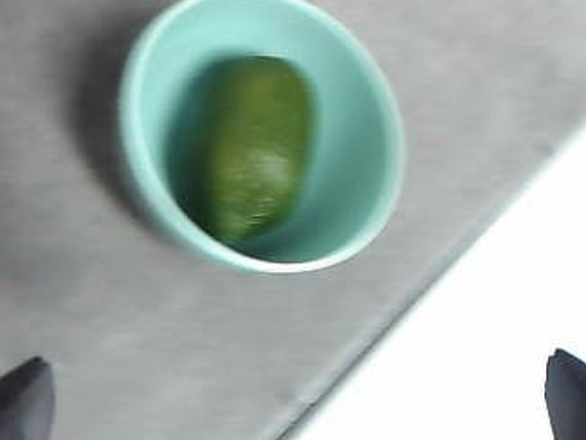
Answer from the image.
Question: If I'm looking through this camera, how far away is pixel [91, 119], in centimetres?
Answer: 34.6 cm.

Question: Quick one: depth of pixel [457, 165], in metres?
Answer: 0.440 m.

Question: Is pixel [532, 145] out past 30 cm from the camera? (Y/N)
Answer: Y.

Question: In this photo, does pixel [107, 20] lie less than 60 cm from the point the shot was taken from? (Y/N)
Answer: Y.

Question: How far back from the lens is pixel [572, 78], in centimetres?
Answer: 50.5 cm.

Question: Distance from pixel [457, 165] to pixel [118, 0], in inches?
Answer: 7.7 in.

